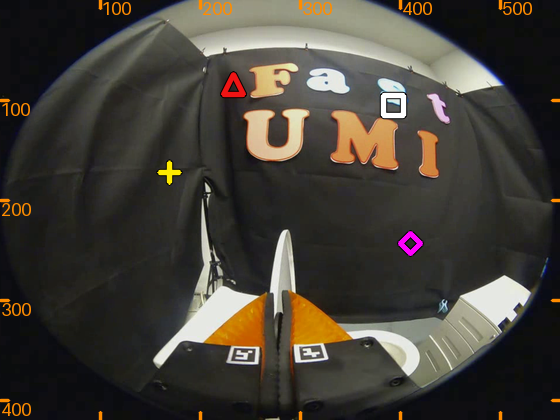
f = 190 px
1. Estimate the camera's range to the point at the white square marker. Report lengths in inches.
It's roughly 31.6 inches from the lens.
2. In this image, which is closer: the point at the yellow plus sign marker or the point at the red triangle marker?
The point at the yellow plus sign marker is nearer.
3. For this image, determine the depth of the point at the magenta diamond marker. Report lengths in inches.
The point at the magenta diamond marker sits about 39.1 inches away.
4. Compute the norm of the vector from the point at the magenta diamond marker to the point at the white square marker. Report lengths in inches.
Roughly 39.9 inches.
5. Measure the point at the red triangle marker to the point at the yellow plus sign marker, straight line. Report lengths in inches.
About 30.6 inches apart.
